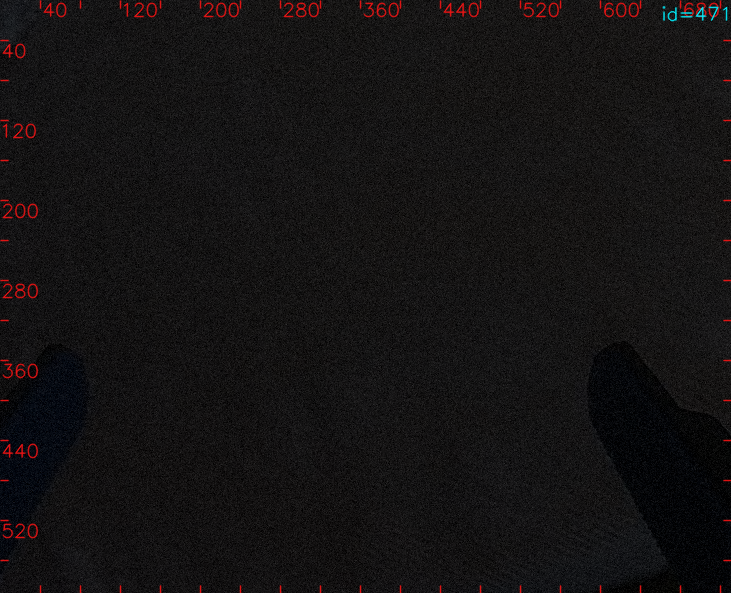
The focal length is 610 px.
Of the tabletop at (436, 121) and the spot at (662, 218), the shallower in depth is the spot at (662, 218).
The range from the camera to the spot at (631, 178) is 18.7 cm.
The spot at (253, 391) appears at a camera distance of 20.5 cm.
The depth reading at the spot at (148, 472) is 20.8 cm.
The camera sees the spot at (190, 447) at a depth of 20.6 cm.
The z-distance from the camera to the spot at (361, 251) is 20.8 cm.
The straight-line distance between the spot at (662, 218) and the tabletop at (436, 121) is 8.7 cm.
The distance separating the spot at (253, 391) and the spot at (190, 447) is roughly 3.2 cm.
